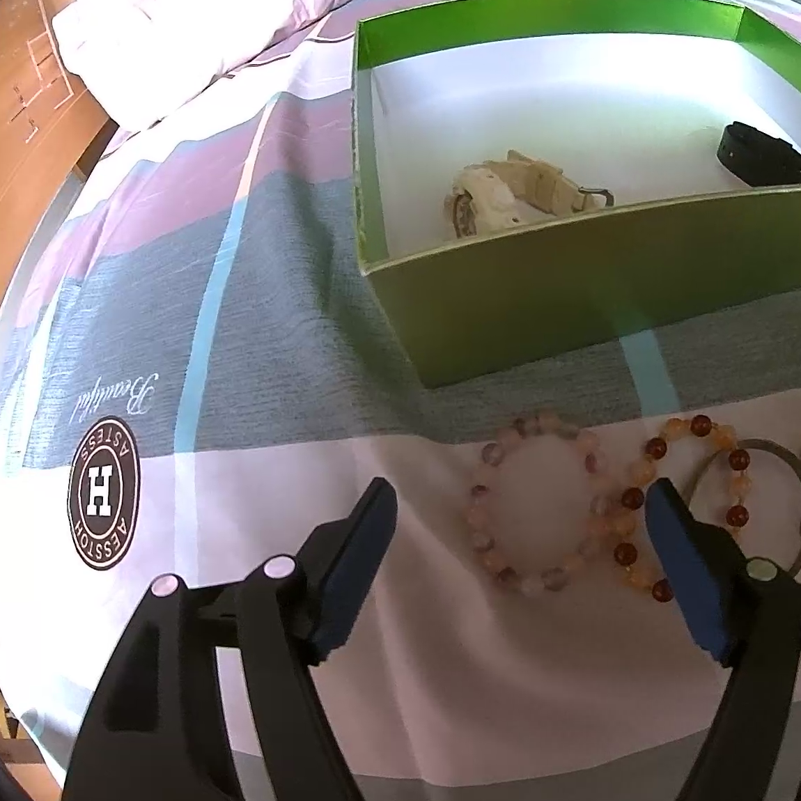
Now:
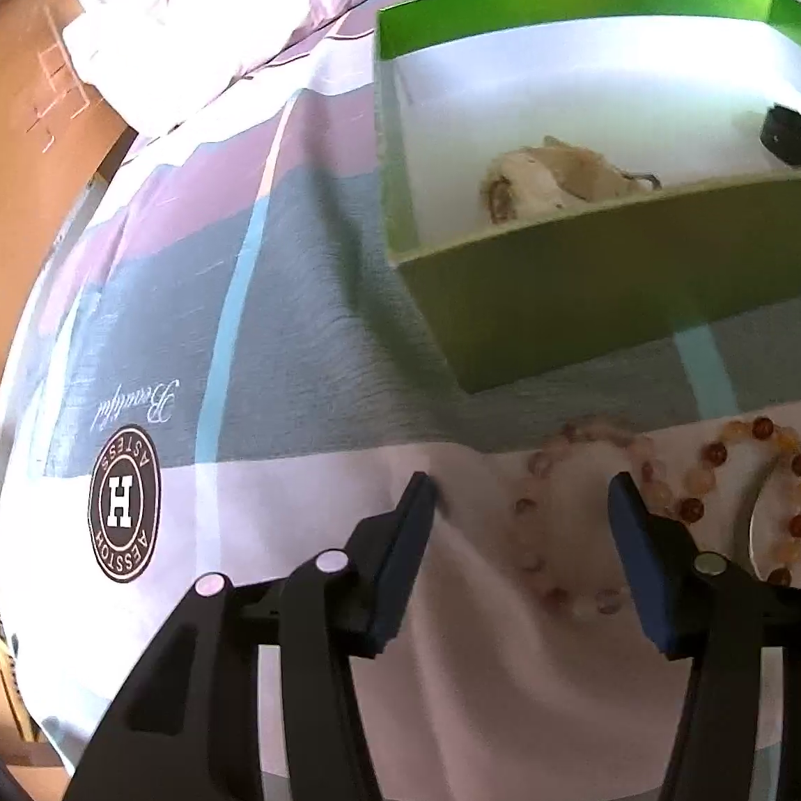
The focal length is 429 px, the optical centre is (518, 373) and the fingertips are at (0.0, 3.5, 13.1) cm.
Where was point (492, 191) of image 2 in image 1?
[455, 204]
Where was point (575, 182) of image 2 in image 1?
[534, 195]
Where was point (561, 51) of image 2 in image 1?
[533, 65]
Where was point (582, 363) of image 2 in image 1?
[534, 363]
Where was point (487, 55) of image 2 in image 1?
[463, 66]
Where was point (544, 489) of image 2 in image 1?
[497, 477]
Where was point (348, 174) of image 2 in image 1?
[323, 179]
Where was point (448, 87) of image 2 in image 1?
[423, 97]
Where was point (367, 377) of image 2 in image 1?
[334, 374]
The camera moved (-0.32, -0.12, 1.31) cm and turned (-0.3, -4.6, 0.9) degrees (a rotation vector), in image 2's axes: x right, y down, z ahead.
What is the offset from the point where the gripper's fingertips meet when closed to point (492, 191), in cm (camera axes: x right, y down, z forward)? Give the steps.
In image 1: (455, 204)
Lens distortion: small
Corrected for the turn = (455, 204) rotated by (0.3, 4.6, -0.9) degrees = (487, 204)
Disparity in y = 204 − 191 = 13 px
Pixels from centre = 204 − 373 = -169 px
Depth = (focal length × move down − pixels from centre × move ahead) / disparity = (429 × (-0.12) − (-169) × 1.31) / 13 = (-51.48 − (-221.39)) / 13 = 169.91 / 13 = 13.1 cm
Right of the camera ≈ -0.9 cm
Down from the camera ≈ -5.9 cm
From the fingertips = (right, down, depth) − fingertips = (-0.9, -5.9, 13.1) − (0.0, 3.5, 13.1) = (-0.9, -9.4, 0.0) cm
Between the fingers? no
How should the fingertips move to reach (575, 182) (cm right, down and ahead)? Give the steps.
In image 1: (534, 195)
Lens distortion: small
Corrected for the turn = (534, 195) rotated by (0.3, 4.6, -0.9) degrees = (566, 191)
Disparity in x = 566 − 575 = -9 px, too small to triangulate
Depth by eye ≈ 14.9 cm
Right of the camera ≈ 2.1 cm
Down from the camera ≈ -7.2 cm
From the fingertips = (right, down, depth) − fingertips = (2.1, -7.2, 14.9) − (0.0, 3.5, 13.1) = (2.1, -10.7, 1.8) cm
Between the fingers? no
